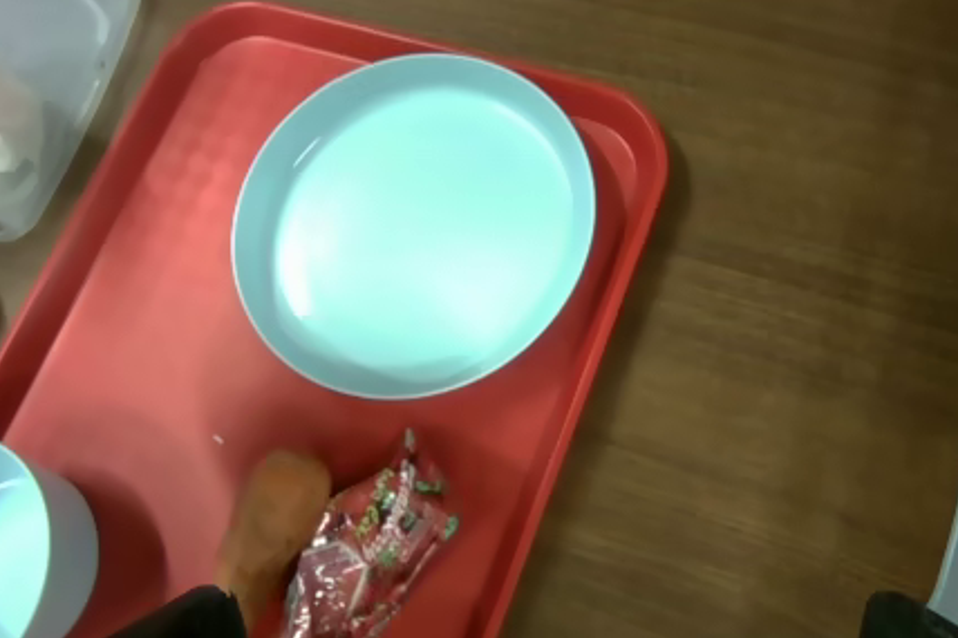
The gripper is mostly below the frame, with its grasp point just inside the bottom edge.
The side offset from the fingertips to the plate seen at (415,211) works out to 7.0 cm to the left.
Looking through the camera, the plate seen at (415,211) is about 37.8 cm away.
